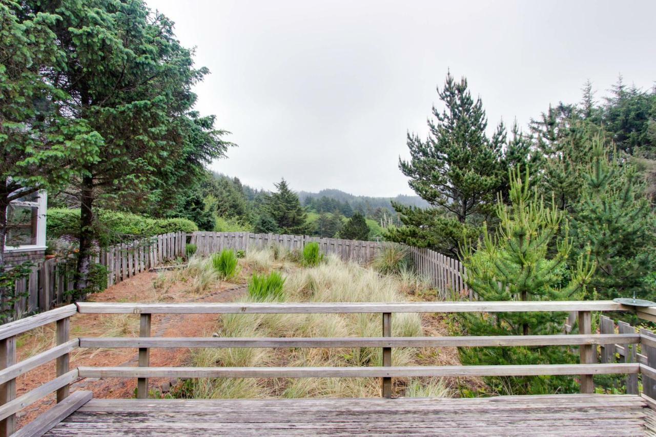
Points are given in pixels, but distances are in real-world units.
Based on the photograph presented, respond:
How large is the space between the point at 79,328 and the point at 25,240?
3830 millimetres

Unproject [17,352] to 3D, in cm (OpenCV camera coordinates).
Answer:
(-378, 163, 336)

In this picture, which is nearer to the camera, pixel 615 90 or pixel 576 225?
pixel 576 225

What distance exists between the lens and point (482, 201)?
8.58 metres

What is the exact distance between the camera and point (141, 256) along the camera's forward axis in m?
8.44

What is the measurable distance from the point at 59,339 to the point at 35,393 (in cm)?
33

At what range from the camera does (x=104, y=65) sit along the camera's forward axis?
4.42 meters

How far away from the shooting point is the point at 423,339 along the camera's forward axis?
6.56ft

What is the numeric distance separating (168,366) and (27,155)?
3457 mm

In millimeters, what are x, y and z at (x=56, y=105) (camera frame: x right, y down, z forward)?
(-4111, -1712, 4172)

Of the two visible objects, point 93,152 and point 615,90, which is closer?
point 93,152

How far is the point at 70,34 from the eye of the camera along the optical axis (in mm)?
4309

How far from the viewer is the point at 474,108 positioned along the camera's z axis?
9820mm

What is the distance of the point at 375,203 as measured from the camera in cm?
7156

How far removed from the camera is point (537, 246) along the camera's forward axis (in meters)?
2.63

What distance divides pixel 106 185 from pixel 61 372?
4.29 meters

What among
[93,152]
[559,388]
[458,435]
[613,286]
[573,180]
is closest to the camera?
[458,435]

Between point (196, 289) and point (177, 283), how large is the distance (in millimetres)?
845

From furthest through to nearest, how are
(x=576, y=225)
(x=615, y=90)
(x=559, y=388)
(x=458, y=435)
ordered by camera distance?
(x=615, y=90), (x=576, y=225), (x=559, y=388), (x=458, y=435)

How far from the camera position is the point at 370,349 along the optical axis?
3318 mm

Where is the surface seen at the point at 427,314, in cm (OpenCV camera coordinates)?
(188, 182, 520)

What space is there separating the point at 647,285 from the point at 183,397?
799 cm

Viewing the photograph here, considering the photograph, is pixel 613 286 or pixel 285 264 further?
pixel 285 264
